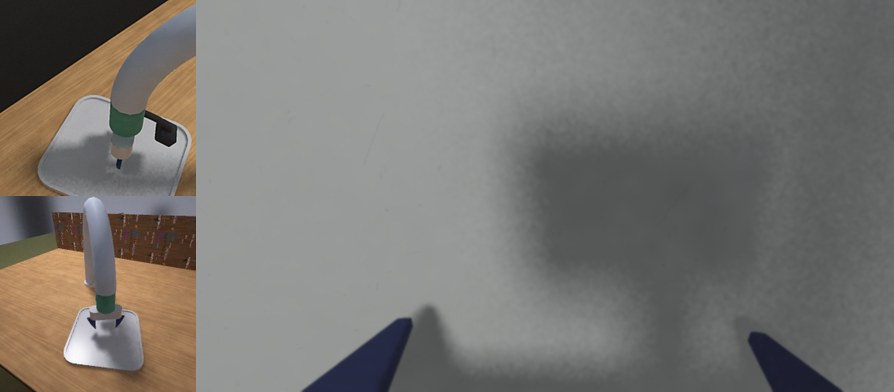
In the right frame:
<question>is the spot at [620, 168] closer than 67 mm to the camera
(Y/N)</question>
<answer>N</answer>
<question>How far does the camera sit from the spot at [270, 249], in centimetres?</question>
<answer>approximately 10.7 cm</answer>
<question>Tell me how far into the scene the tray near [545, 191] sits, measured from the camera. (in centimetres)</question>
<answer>approximately 10.0 cm</answer>
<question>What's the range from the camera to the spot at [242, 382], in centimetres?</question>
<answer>approximately 12.9 cm</answer>
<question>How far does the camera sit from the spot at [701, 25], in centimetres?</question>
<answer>approximately 8.3 cm</answer>
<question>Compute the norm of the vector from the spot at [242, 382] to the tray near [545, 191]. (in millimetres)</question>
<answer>approximately 113 mm</answer>
